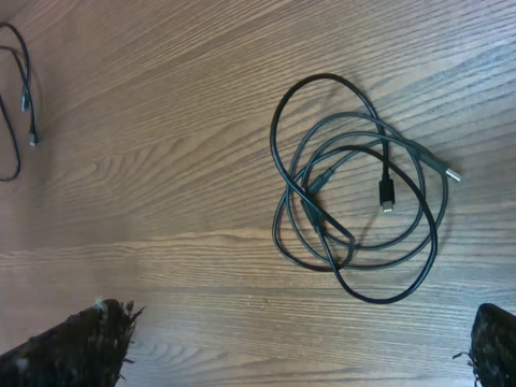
If the hand keeps moving straight where it points, how far until the fingertips are level with the small plug at 387,195?
0.204 m

gripper axis vs the small plug at 387,195: inside 0.039 m? Yes or no?
no

